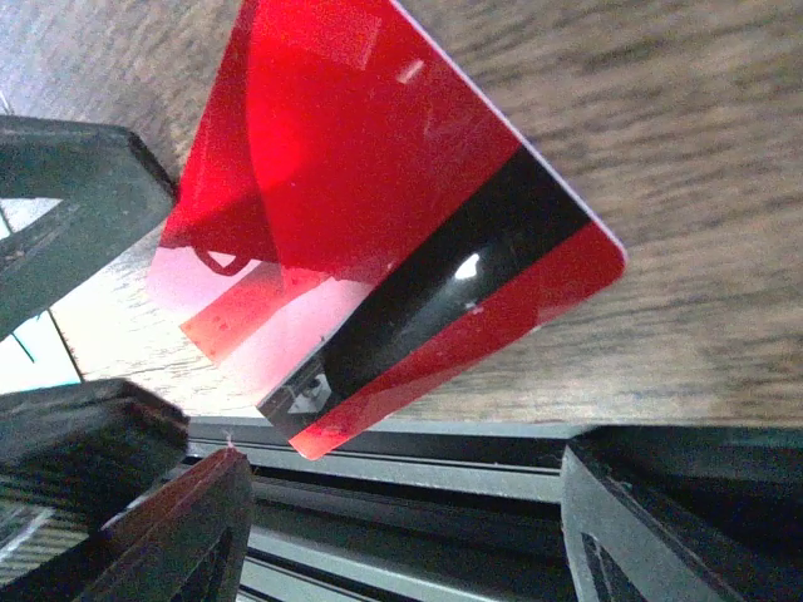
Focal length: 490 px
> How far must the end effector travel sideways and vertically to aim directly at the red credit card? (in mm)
5 left, 52 up
